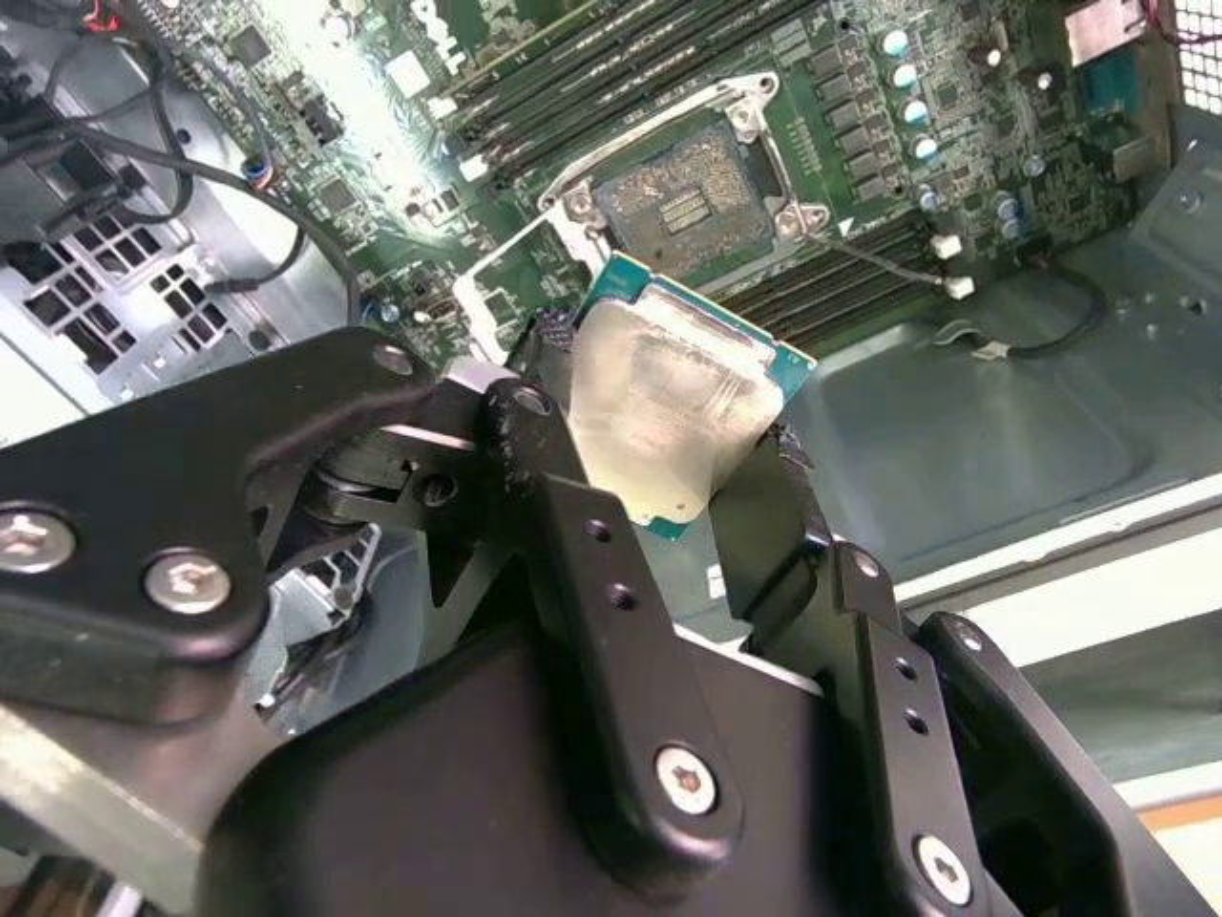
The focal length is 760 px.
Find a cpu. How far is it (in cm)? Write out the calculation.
Location: (671, 411)
Endpoints: (571, 318), (745, 458)
Span in the image = √((745 − 571)² + (458 − 318)²) = 223 px
Physical span ≈ 4.5 cm
Distance from the camera = focal length × physical span / span in the image = 760 × 4.5 / 223 = 15.3 cm
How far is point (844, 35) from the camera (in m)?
0.269
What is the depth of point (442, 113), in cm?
26.8
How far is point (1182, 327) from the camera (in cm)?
24.4
